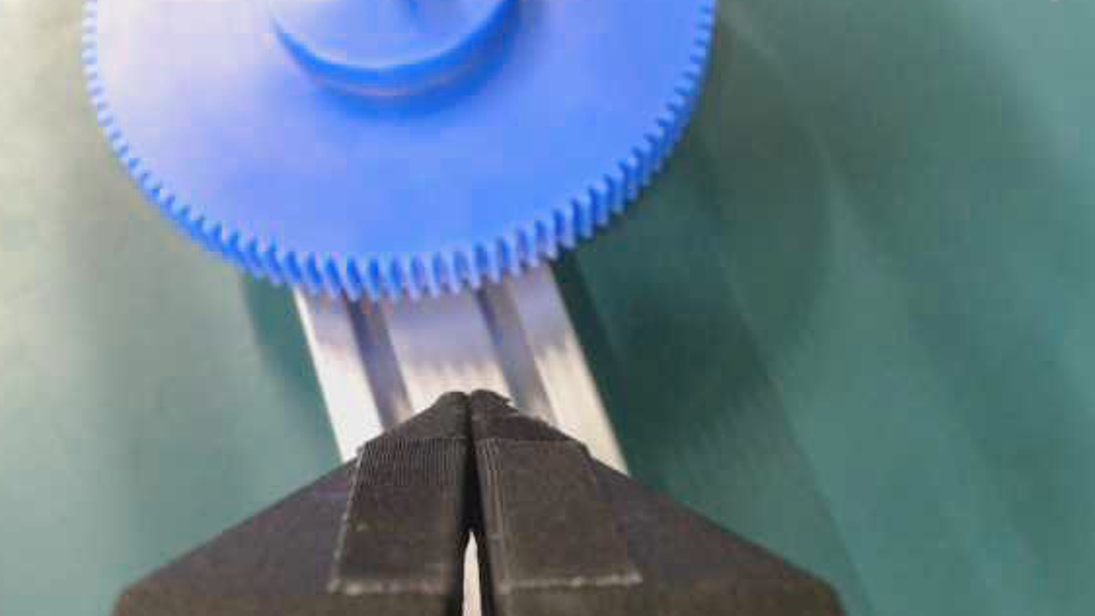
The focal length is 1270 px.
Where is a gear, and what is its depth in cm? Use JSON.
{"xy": [414, 125], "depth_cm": 28.4}
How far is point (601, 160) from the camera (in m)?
0.275
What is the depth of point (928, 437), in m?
0.296
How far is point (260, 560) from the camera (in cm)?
10.1
